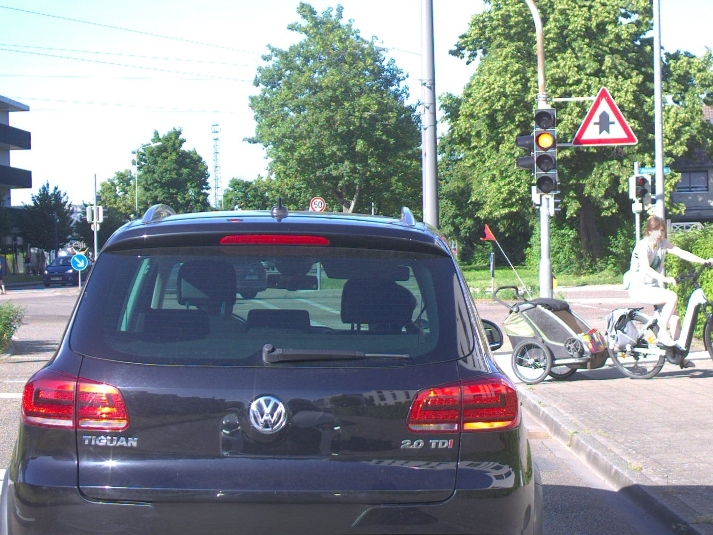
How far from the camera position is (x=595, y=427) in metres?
12.5

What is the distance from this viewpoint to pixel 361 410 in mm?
4681

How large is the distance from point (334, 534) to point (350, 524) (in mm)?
161

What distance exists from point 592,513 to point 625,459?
170 centimetres

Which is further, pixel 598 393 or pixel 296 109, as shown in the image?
pixel 296 109

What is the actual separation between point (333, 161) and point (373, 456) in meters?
63.1

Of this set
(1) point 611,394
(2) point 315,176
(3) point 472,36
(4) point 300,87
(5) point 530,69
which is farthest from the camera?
(2) point 315,176

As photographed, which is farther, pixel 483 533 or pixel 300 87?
pixel 300 87

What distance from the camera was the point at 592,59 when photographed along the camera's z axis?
162ft

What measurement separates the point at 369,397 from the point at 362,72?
207 ft

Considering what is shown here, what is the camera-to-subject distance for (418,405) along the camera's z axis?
4718 mm

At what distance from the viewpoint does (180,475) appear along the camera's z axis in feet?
15.4

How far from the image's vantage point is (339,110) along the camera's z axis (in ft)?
217

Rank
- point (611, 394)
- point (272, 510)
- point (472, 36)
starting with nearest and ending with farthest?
point (272, 510)
point (611, 394)
point (472, 36)

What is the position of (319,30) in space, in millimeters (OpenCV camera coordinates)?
(-1684, -10629, 68846)

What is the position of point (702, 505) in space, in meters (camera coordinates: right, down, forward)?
(1.95, 1.33, 8.59)

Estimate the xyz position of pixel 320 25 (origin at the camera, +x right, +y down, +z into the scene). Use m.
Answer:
(-1.60, -10.72, 68.17)

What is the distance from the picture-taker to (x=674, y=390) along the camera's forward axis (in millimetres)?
15235

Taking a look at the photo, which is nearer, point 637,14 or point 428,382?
point 428,382

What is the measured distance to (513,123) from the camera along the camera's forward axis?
49.1m

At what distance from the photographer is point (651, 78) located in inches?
1946

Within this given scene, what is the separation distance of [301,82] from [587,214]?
72.5 ft

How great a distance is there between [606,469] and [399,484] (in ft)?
21.0
